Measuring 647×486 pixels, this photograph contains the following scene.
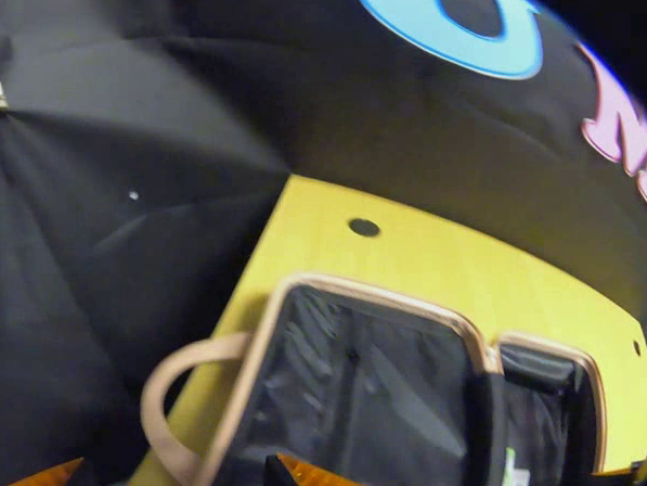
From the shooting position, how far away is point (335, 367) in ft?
0.955

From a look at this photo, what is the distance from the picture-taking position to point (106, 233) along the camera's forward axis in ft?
1.521

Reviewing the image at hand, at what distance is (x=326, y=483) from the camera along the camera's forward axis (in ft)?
0.330

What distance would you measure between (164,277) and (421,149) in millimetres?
514

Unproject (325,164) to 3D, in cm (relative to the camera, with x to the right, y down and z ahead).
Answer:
(1.2, -15.5, 60.4)

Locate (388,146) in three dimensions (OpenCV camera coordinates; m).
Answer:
(0.116, -0.173, 0.540)

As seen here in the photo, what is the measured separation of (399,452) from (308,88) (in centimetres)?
51.4

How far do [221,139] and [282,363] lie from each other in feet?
1.383

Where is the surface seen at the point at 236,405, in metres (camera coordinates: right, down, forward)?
(-0.057, 0.135, 0.223)

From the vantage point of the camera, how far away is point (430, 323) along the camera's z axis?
359 millimetres

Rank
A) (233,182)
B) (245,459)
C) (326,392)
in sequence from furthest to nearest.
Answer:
(233,182)
(326,392)
(245,459)

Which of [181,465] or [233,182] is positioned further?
[233,182]

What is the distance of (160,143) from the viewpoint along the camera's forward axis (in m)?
0.467

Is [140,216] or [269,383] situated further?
[140,216]

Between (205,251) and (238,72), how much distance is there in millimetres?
373

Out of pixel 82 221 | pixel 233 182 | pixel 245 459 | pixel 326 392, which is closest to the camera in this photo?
pixel 245 459

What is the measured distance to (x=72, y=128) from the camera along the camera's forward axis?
352mm

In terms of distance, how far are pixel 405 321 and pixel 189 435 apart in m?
0.247

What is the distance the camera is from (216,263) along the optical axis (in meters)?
0.651

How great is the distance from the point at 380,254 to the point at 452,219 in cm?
21.2

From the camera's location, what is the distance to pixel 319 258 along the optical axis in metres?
0.468

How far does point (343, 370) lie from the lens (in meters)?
0.290
